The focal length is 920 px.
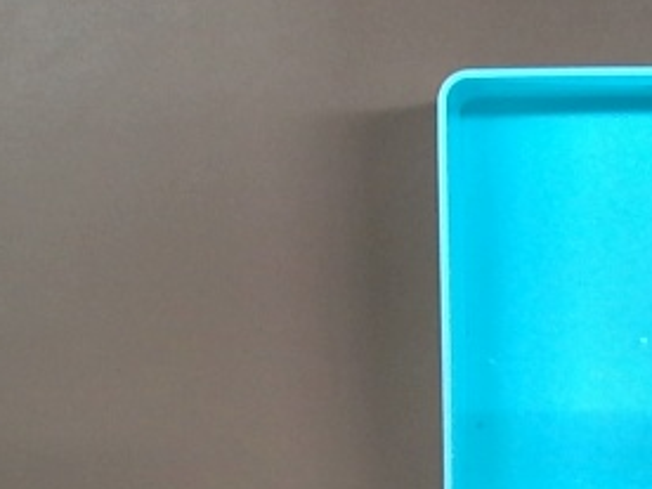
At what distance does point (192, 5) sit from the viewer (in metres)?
0.54

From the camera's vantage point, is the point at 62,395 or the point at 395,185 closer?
the point at 395,185

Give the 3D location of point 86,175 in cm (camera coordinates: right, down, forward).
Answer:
(-13.9, -3.9, 56.5)

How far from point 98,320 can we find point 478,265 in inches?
9.20

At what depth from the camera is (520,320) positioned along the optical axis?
1.766ft

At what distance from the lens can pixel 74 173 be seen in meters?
0.57

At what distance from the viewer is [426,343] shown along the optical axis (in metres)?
0.55

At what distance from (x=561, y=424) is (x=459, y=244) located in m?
0.13

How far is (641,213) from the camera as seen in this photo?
51.9 centimetres

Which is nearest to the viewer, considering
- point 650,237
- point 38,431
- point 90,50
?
point 650,237

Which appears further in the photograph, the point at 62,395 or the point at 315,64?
the point at 62,395

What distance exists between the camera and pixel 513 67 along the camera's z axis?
1.703ft

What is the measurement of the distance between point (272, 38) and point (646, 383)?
0.982 feet

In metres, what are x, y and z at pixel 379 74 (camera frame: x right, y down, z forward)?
(0.032, -0.096, 0.531)

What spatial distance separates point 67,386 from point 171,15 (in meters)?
0.23

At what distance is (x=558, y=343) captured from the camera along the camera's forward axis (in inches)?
21.15

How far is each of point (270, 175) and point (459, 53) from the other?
5.13 inches

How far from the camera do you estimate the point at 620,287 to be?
52.7cm

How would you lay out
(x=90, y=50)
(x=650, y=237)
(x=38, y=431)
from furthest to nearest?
(x=38, y=431)
(x=90, y=50)
(x=650, y=237)

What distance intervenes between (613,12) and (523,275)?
0.16 meters

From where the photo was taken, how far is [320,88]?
1.763 feet

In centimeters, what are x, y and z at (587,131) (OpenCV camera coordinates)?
(15.0, -6.5, 51.7)

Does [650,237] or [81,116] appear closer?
[650,237]
